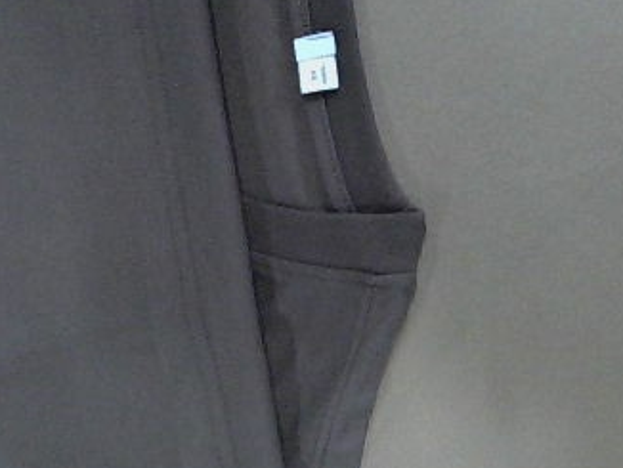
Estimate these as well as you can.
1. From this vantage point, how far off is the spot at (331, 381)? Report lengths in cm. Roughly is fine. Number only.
28
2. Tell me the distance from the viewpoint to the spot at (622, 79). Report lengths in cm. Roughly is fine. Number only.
25
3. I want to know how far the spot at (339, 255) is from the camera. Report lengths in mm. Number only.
278
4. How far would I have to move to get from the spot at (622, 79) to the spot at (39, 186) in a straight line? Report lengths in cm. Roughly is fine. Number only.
20
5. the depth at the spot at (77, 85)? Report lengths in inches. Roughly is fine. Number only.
12
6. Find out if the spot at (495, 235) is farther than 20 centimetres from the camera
Yes.
